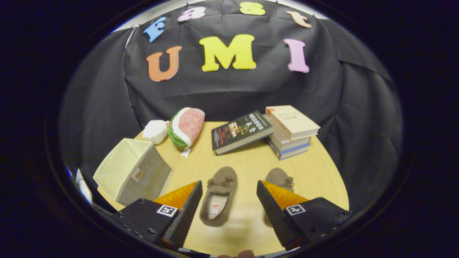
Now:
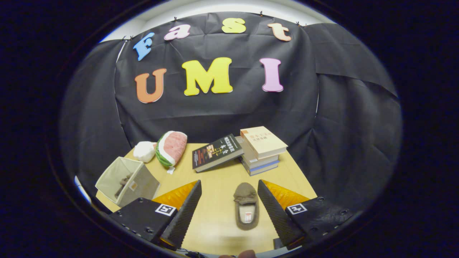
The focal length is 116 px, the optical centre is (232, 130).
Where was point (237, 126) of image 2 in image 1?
[260, 106]
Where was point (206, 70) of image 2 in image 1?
[227, 46]
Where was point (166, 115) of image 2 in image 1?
[181, 93]
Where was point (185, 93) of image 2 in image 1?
[203, 68]
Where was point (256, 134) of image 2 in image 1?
[285, 113]
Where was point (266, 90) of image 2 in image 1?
[291, 69]
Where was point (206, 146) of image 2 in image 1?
[227, 124]
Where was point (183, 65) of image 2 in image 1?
[201, 41]
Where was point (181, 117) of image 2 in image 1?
[199, 94]
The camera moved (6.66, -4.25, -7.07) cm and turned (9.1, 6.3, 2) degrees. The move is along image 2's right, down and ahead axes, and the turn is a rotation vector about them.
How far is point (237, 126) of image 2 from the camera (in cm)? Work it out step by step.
In image 1: (260, 106)
Lens distortion: too large to triangulate
Depth ≈ 86.2 cm
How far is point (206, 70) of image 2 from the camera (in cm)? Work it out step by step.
In image 1: (227, 46)
Lens distortion: too large to triangulate
Depth ≈ 70.1 cm
